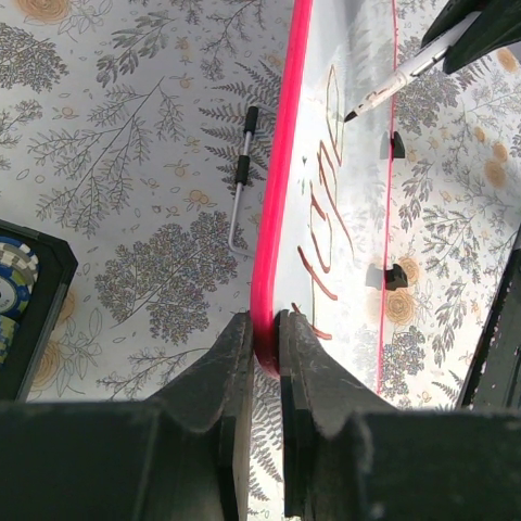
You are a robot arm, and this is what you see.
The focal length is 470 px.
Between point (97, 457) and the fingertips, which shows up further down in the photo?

Point (97, 457).

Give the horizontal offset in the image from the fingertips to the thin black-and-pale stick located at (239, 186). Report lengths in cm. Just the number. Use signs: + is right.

-3.3

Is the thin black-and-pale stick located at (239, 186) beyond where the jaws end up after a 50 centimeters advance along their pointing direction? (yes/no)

No.

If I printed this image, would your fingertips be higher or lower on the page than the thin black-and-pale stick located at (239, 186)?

Lower.

